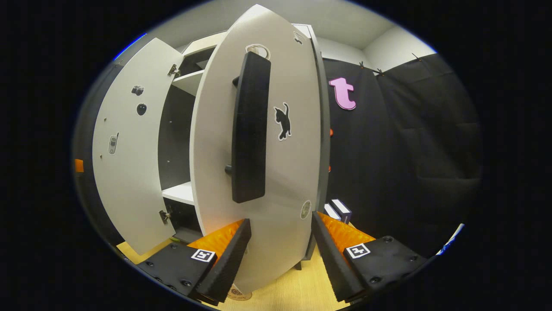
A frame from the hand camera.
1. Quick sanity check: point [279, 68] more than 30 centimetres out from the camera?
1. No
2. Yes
1. No
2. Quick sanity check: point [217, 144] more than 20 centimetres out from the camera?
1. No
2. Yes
1. No
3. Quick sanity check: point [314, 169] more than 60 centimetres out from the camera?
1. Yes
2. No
2. No
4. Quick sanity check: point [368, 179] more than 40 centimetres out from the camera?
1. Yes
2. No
1. Yes
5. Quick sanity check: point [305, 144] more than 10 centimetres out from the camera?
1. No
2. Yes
2. Yes
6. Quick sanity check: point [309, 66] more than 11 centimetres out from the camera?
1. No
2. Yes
2. Yes
